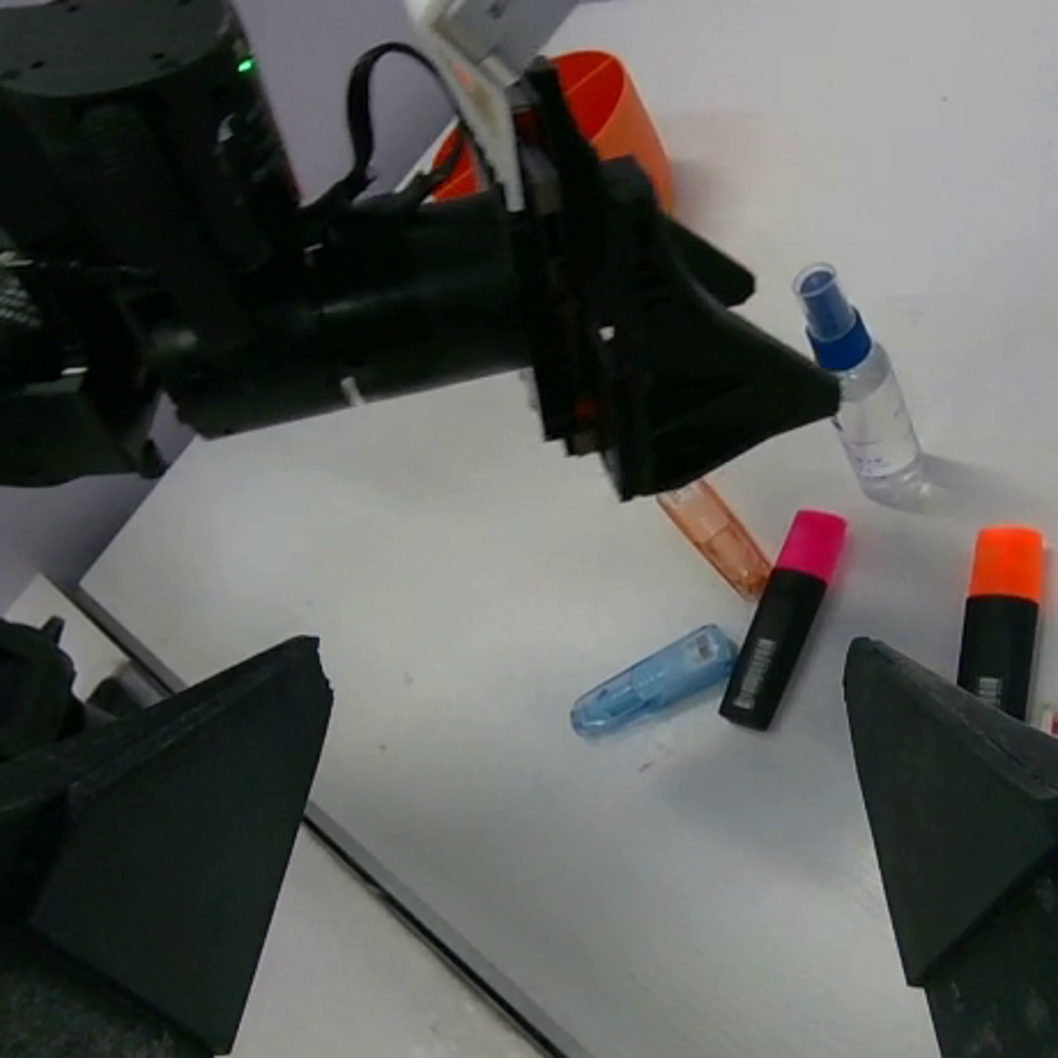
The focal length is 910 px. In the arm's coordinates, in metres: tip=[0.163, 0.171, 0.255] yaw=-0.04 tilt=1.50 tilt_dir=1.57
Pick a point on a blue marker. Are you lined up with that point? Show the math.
Blue marker: pixel (656, 684)
Spot straight below the gripper: (918, 942)
Error right in the picture ≈ -0.095 m
Error up in the picture ≈ 0.117 m
Picture right, in the arm's axes = (cos(yaw), sin(yaw)) = (cos(-0.04), sin(-0.04)) = (0.999, -0.040)
Picture up, in the arm's axes = (-sin(yaw), cos(yaw)) = (0.040, 0.999)
Move = error right × picture right + error up × picture up = -0.095 × (0.999, -0.040) + 0.117 × (0.040, 0.999) = (-0.090, 0.121) m
Goal = tip + move = (0.163, 0.171) + (-0.090, 0.121) = (0.073, 0.292) m
Length of the move = √((-0.090)² + 0.121²) = 0.151 m
Lined up (within 0.02 m)? 0.151 ≥ 0.02, so no
